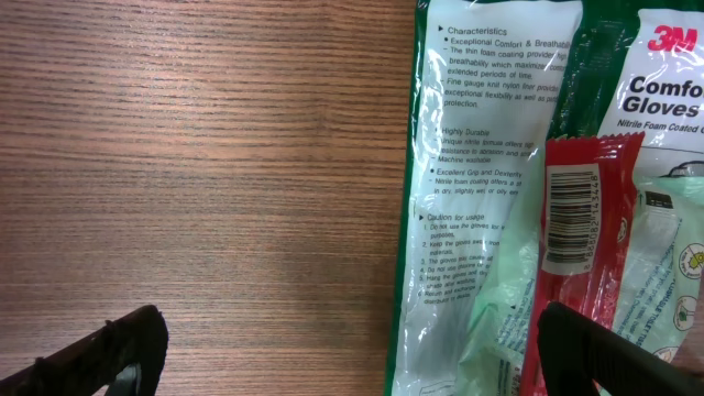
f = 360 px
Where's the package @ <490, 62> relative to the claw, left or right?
right

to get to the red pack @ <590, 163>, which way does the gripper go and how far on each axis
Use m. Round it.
right: 0.07, up: 0.04, forward: 0.02

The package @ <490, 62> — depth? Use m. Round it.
0.12

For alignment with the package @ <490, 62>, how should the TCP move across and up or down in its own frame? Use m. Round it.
right: 0.05, up: 0.06

